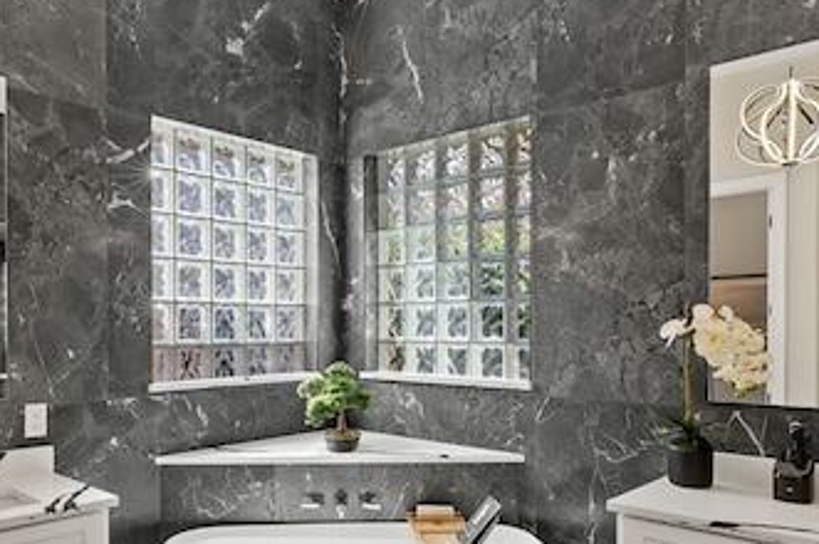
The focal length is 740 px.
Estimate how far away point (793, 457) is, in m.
2.29
